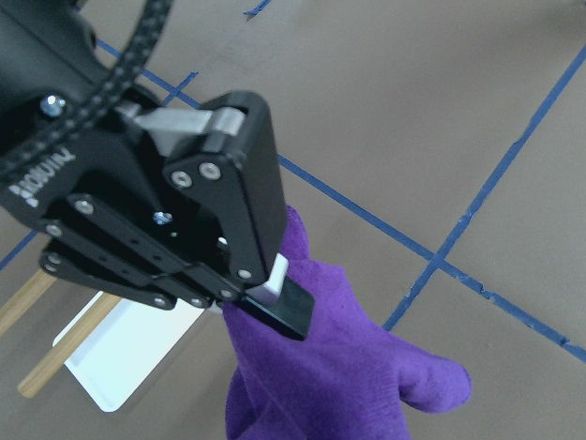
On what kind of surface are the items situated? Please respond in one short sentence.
The items are on a plain greyish-brown surface marked with crossing blue lines.
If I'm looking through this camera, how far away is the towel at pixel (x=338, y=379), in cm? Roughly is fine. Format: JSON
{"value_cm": 15}
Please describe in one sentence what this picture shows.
A black robotic gripper is at a piece of purple cloth above a surface marked with blue lines, with a white flat object and two wooden sticks partly visible at the left.
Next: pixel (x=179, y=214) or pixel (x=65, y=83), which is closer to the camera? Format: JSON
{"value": "pixel (x=65, y=83)"}
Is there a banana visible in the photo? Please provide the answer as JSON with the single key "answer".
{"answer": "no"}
